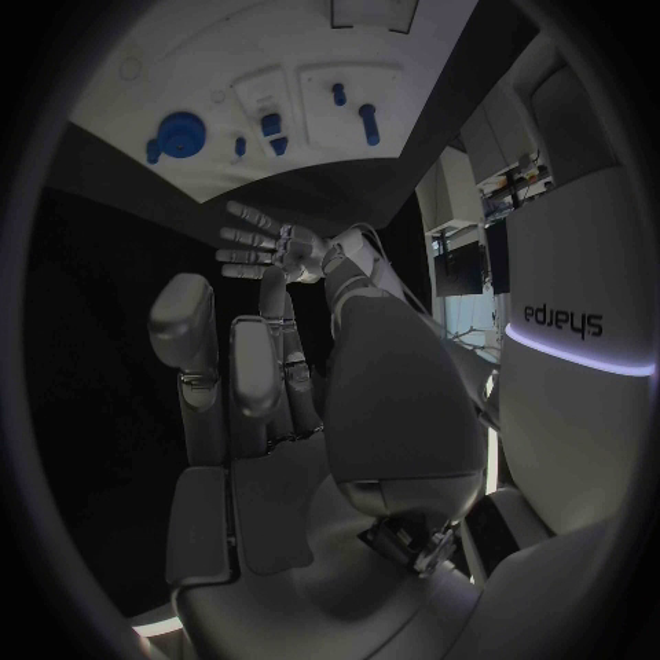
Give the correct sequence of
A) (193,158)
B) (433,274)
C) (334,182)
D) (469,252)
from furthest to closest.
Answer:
(433,274) → (469,252) → (334,182) → (193,158)

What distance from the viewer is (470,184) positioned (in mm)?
995

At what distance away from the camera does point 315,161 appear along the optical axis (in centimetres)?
26.0

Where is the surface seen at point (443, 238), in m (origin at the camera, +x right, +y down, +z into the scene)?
(0.952, -0.587, 1.245)

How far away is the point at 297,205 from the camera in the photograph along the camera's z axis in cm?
39.8

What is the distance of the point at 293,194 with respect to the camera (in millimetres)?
348

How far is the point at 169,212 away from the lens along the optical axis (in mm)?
262

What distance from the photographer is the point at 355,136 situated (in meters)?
0.212

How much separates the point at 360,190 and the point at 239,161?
0.264 metres

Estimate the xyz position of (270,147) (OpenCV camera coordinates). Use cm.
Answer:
(-7.8, -20.5, 20.6)

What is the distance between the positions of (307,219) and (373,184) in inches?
7.86

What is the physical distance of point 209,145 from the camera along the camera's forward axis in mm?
169

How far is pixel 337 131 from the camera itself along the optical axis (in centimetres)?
20.0

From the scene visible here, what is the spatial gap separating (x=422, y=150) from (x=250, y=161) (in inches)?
11.46

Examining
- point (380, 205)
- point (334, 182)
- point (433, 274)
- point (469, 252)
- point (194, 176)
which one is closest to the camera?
point (194, 176)

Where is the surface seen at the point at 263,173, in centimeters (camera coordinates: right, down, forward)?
(-10.6, -21.3, 26.4)

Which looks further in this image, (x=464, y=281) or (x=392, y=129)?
(x=464, y=281)

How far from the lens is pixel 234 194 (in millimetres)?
295

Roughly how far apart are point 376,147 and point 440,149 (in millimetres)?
128

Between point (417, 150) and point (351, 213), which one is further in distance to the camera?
point (351, 213)

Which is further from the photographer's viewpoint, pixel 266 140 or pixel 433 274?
pixel 433 274

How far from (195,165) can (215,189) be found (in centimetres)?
6.8

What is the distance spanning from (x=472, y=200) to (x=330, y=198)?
1.392 m
